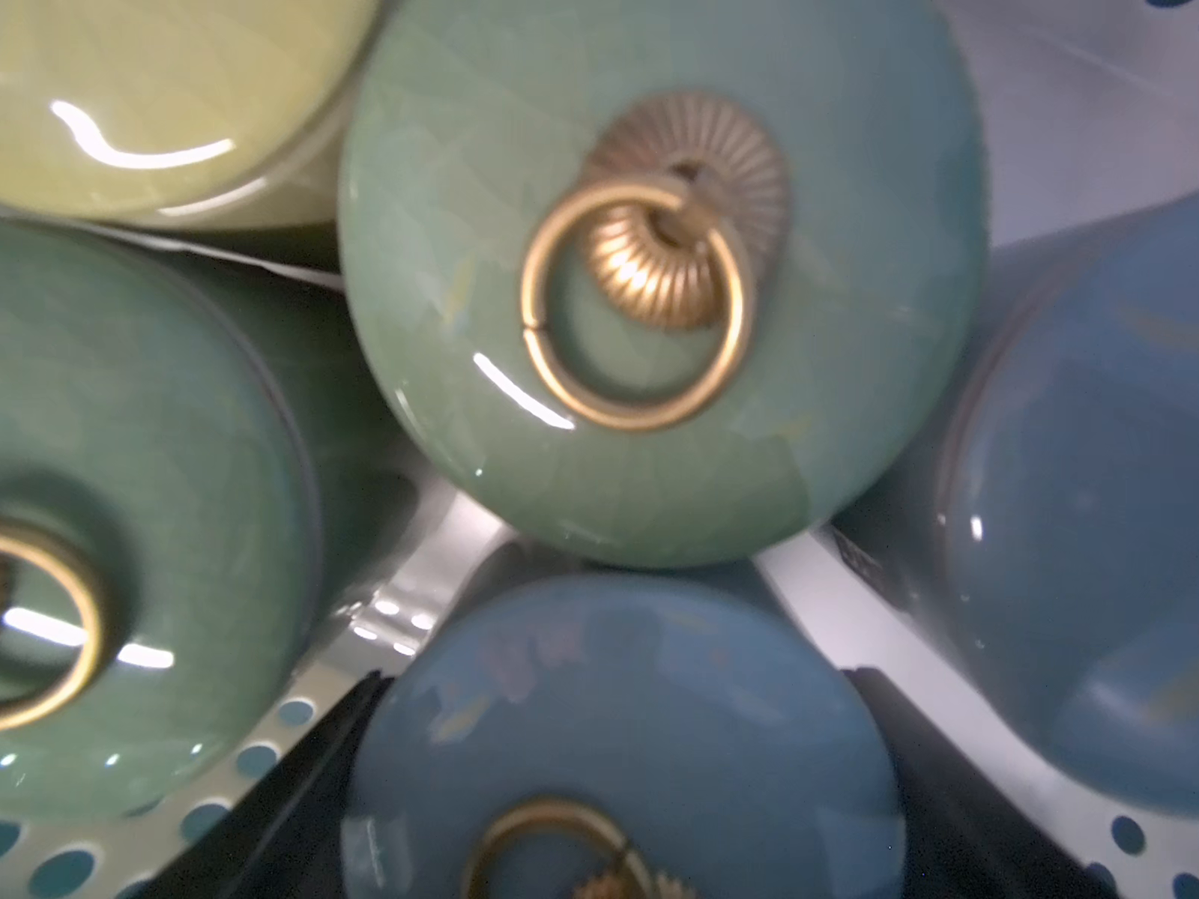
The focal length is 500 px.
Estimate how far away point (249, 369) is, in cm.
6.2
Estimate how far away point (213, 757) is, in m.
0.069
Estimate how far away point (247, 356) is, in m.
0.063
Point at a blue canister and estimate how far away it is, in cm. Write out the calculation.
Pixel: (1089, 522)
Edges: (1077, 231), (1077, 778)
Size in the image = 778 − 231 = 547 px
True size ≈ 6.7 cm
Distance from the camera = focal length × true size ÷ size in the image = 500 × 6.7 ÷ 547 = 6.1 cm
